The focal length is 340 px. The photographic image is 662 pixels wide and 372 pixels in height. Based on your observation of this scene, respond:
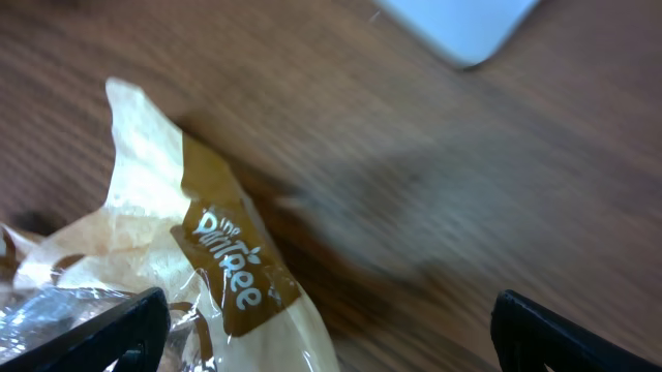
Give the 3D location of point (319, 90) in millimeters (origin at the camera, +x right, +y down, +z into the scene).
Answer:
(-4, -47, 168)

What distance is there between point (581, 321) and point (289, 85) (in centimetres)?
17.1

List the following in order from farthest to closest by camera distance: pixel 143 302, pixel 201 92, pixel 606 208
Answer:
pixel 201 92
pixel 606 208
pixel 143 302

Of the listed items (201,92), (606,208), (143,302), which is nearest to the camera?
(143,302)

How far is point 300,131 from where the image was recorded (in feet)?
0.550

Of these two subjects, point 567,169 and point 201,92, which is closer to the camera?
point 567,169

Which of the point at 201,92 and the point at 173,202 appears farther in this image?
the point at 201,92

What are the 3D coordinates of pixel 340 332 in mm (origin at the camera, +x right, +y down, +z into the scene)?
(6, 69, 156)

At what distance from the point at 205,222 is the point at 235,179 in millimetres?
32

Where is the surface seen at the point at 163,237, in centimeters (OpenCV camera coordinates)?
(-7.0, 2.2, 14.2)

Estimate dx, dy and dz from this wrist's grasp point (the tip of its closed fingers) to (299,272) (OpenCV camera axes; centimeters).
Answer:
(-1.3, 0.7, 6.6)

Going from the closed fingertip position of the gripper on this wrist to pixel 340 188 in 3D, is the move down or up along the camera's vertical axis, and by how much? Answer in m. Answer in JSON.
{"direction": "up", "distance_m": 0.033}

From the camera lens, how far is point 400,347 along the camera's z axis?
0.496 feet

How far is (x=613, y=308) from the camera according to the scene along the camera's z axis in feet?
0.459

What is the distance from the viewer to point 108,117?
18.5cm

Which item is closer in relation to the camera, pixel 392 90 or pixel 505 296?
pixel 505 296

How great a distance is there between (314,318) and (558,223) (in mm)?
113

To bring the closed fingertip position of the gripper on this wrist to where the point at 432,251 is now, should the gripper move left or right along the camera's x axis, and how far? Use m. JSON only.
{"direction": "right", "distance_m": 0.048}

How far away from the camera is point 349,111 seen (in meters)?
0.165

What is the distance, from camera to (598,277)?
142mm

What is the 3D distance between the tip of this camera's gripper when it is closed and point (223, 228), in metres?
0.060

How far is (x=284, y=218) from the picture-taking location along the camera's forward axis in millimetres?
165

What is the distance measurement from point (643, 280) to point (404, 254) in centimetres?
9.8

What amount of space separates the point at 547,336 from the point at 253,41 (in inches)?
6.83

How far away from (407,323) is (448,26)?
0.139 meters

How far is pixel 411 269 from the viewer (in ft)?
0.504

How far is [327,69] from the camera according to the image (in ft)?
0.554
